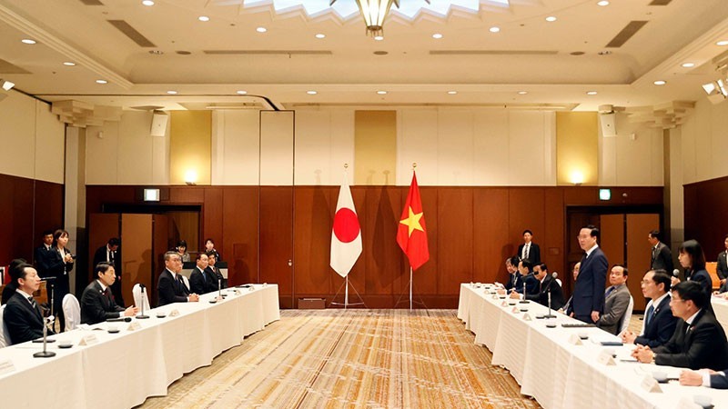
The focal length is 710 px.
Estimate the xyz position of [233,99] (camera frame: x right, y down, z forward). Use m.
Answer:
(-2.32, -1.87, 12.59)

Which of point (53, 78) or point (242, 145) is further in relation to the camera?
point (242, 145)

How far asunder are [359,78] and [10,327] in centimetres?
749

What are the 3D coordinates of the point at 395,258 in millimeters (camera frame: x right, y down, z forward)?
(609, 1051, 13742)

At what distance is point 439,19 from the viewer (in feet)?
31.2

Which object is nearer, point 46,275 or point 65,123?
point 46,275

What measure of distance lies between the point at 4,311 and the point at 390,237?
9.06 metres

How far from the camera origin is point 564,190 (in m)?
13.8

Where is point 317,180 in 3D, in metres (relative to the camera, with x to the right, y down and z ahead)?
(-0.92, -0.47, 13.88)

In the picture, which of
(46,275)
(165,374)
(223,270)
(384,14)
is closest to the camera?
(165,374)

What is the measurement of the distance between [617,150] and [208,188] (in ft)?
26.2

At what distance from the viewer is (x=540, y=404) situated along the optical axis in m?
5.53

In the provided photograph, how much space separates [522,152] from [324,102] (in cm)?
400

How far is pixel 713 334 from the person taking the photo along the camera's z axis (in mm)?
3912

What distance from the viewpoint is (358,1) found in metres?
7.58

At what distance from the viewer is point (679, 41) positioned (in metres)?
9.66

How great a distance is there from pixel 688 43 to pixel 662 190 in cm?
490

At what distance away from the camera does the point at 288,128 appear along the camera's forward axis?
45.6 ft

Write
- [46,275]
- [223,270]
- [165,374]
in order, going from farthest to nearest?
[223,270], [46,275], [165,374]

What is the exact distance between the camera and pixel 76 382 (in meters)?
4.54

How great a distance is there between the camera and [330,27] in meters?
9.78

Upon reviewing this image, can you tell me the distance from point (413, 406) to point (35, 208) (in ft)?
29.4

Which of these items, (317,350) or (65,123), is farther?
(65,123)
